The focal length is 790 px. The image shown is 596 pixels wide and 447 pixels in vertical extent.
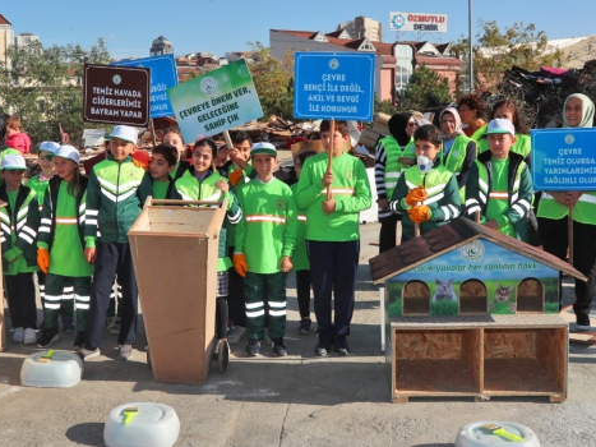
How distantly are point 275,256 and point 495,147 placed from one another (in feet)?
6.54

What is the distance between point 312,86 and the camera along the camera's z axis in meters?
6.45

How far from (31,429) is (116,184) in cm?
209

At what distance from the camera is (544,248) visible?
702 centimetres

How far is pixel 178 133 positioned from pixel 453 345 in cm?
302

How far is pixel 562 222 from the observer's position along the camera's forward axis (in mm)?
6872

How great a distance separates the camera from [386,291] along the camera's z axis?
215 inches

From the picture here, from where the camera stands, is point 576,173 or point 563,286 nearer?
point 576,173

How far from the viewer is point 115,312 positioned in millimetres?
7330

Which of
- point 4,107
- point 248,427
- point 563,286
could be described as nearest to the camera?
point 248,427

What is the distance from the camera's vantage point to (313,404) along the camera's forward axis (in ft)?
17.2

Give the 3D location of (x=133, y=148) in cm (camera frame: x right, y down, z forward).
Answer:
(-136, -62, 650)

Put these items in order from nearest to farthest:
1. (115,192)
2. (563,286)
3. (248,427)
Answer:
(248,427) → (115,192) → (563,286)

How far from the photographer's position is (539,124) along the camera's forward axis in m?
15.8

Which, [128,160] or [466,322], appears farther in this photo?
[128,160]

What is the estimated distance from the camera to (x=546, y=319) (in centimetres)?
529

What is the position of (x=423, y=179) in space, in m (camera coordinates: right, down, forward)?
(1.00, -0.35, 6.43)

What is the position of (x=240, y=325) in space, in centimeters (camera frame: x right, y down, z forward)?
(-51, 90, 700)

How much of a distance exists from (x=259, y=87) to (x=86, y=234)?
133 feet

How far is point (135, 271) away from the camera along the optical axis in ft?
17.4

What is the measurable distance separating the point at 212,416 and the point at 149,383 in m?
0.82

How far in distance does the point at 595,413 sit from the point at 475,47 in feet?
136

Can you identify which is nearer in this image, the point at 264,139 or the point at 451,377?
the point at 451,377
